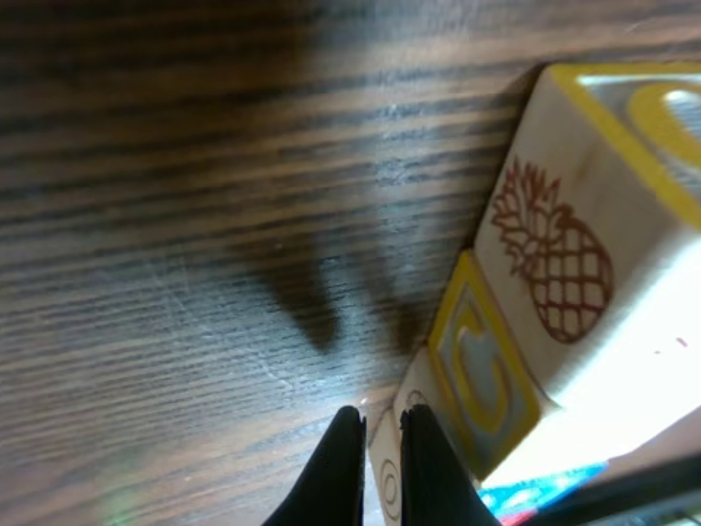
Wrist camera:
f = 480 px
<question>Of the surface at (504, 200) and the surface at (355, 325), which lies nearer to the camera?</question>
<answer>The surface at (504, 200)</answer>
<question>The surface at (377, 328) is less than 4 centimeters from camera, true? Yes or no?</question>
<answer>No</answer>
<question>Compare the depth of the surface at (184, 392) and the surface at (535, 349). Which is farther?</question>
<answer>The surface at (184, 392)</answer>
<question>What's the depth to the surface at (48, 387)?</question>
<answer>8.1 centimeters</answer>
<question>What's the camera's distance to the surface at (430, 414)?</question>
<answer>8.7 centimeters</answer>
